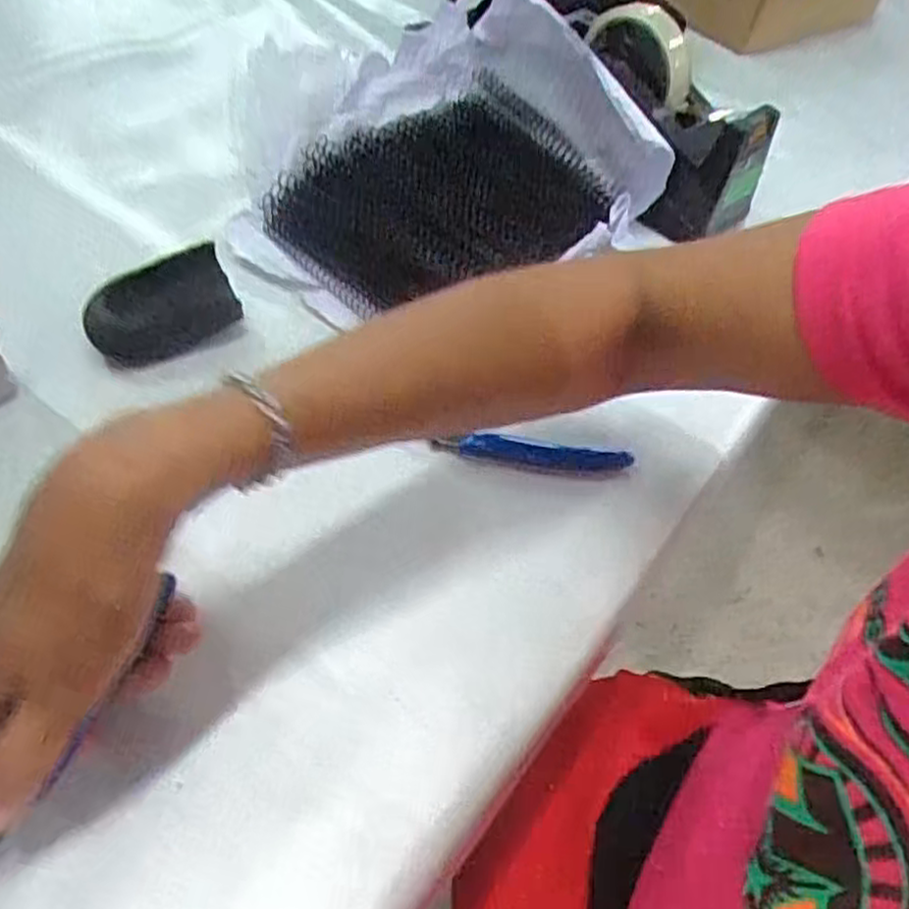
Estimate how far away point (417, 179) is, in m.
0.514
